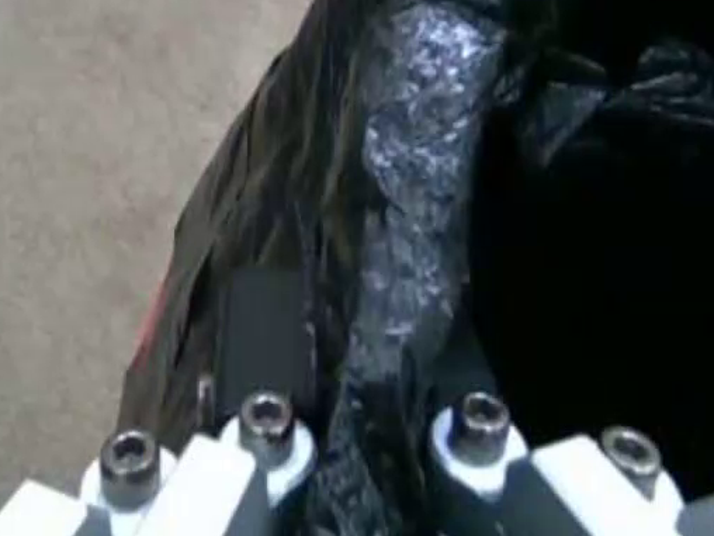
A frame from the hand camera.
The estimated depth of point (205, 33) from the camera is 68.2 centimetres.
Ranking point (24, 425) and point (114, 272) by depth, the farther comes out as point (114, 272).
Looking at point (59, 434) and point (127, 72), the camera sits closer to point (59, 434).
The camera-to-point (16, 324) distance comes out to 44.9 centimetres.
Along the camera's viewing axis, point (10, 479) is 40.0 centimetres out.
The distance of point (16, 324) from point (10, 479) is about 8.7 centimetres.
